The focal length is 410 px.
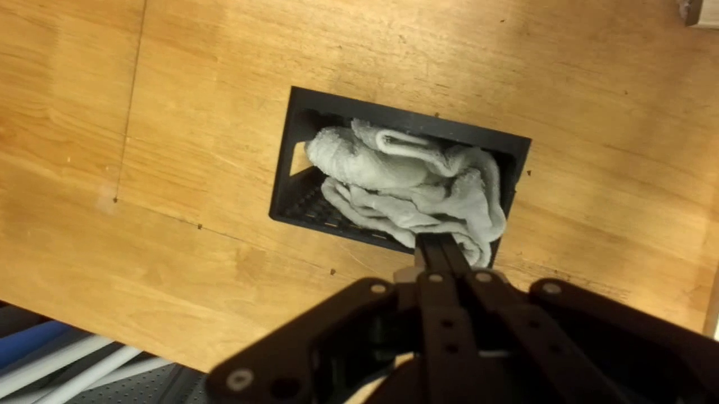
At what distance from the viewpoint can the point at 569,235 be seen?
0.356 metres

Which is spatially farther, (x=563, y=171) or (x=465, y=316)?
(x=563, y=171)

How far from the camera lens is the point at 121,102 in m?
0.376

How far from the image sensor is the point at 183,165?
0.382 m

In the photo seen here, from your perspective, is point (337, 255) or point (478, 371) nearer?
point (478, 371)

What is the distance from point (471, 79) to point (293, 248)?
21.6 cm

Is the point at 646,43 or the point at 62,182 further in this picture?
the point at 62,182

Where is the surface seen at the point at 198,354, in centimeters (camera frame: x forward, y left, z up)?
(41.9, 16.6, -15.3)

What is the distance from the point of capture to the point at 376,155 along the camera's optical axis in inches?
10.49

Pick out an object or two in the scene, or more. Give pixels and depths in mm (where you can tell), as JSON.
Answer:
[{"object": "white cloth", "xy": [387, 169], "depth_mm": 264}, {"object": "black box", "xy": [410, 115]}]

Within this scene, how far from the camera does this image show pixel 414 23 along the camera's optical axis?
336 millimetres

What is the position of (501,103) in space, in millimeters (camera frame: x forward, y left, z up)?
(341, -116, 84)

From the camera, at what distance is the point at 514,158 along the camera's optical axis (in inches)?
8.85

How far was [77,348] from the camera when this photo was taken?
0.768 metres

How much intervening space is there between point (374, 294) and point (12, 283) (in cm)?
48.2

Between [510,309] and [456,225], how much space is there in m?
0.118

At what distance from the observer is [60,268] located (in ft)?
1.366

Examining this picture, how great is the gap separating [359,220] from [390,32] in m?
0.176
